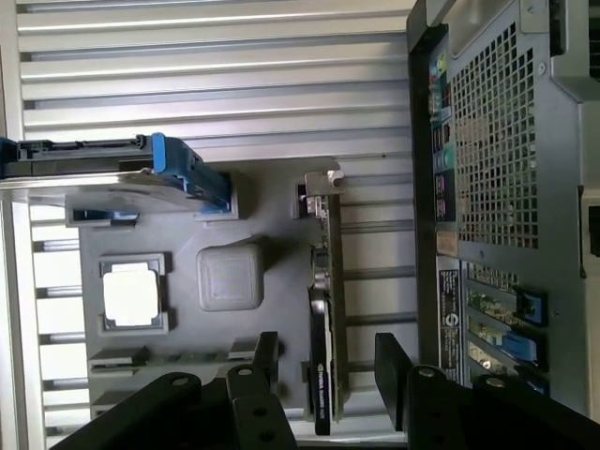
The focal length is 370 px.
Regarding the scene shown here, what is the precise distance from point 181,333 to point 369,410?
0.565 feet

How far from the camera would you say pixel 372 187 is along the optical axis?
1.021 ft

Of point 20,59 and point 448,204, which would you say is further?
point 20,59

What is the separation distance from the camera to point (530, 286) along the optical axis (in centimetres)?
17.4

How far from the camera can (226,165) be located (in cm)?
30.9

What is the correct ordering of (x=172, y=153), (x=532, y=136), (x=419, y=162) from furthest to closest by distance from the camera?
1. (x=419, y=162)
2. (x=532, y=136)
3. (x=172, y=153)

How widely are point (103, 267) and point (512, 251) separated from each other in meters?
0.288

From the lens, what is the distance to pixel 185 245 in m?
0.305

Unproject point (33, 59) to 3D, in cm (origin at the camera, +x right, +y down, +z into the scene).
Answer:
(-22.9, -14.6, 31.4)

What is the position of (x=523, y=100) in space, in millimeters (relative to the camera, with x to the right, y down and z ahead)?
(108, -62, 175)

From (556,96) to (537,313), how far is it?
0.310ft

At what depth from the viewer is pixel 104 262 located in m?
0.295

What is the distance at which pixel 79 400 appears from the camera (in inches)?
12.28

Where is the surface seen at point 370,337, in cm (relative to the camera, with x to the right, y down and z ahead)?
(6.1, 9.1, 31.2)

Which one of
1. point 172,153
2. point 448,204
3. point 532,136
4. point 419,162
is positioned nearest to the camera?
point 172,153

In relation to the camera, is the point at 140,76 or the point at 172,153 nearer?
the point at 172,153

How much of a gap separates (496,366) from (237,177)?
212mm

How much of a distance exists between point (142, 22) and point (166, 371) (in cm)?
29.2

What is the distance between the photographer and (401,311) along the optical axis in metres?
0.311

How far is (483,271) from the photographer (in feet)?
0.869

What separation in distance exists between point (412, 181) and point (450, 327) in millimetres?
123

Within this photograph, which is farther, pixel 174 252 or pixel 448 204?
pixel 174 252

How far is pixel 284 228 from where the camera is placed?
0.308 metres
